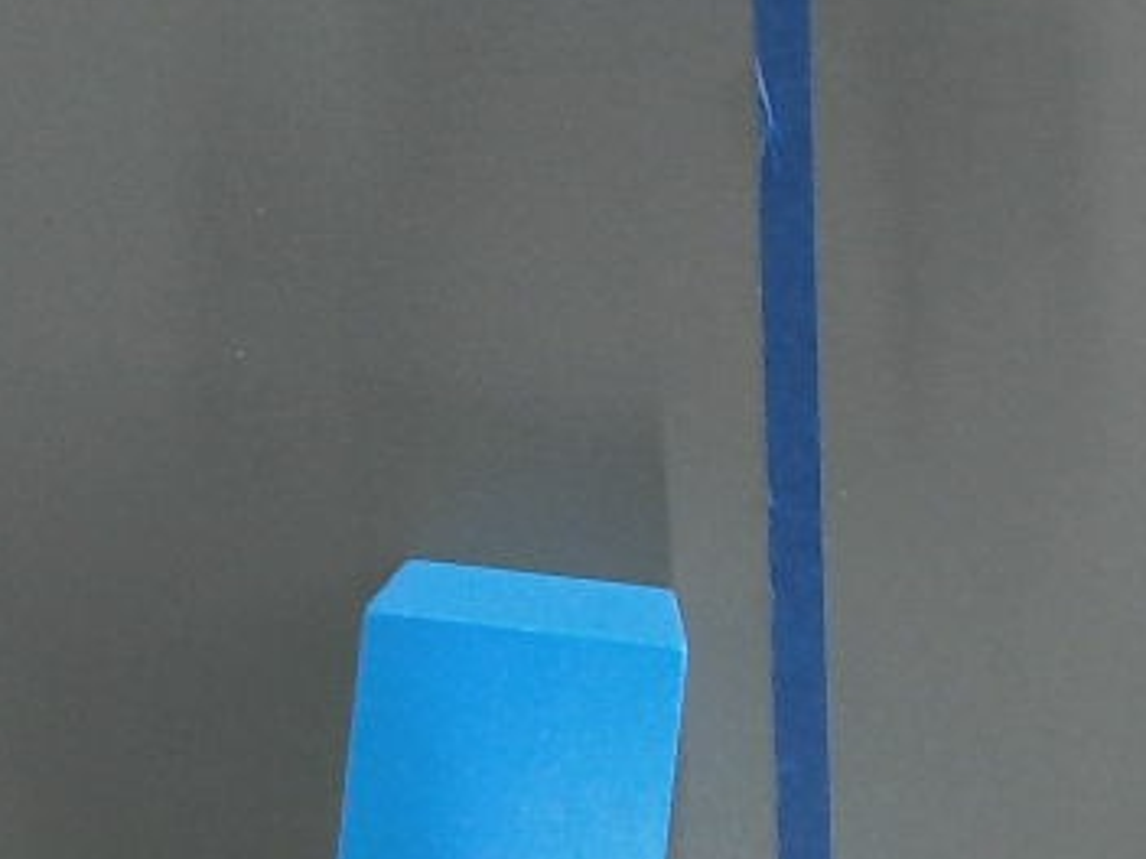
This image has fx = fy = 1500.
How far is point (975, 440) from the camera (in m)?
0.28
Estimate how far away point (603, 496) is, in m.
0.28
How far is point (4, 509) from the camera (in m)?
0.28
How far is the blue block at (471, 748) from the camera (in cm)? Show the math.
Actual size ~ 5.0 cm
Endpoints: (354, 735), (671, 771)
Apparent size = sqrt((671 - 354)**2 + (771 - 735)**2) = 319 px
Distance from the camera = focal length * actual size / apparent size = 1500 * 5.0 / 319 = 23.5 cm
